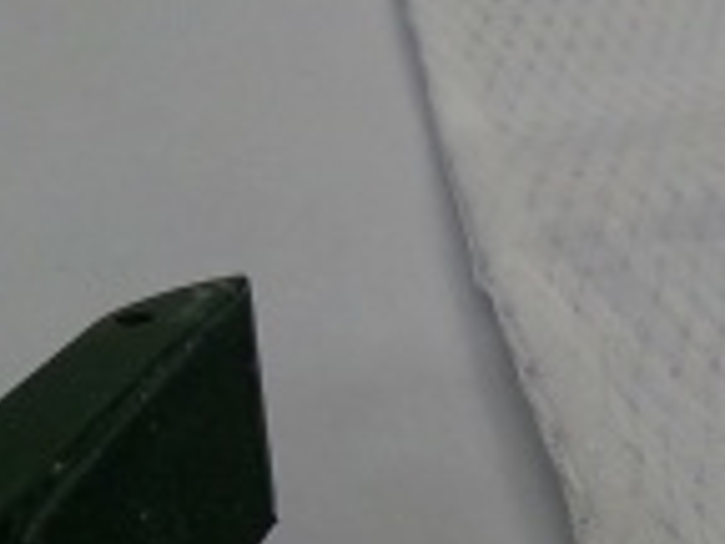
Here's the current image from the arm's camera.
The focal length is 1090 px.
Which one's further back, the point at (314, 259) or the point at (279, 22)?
I think the point at (279, 22).

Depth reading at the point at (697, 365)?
Somewhere near 190 mm.

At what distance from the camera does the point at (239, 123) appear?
Looks like 238 mm.

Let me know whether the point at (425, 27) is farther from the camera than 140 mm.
Yes.

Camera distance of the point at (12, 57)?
The point at (12, 57) sits about 253 mm away.

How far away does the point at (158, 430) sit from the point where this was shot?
Roughly 82 mm from the viewpoint.

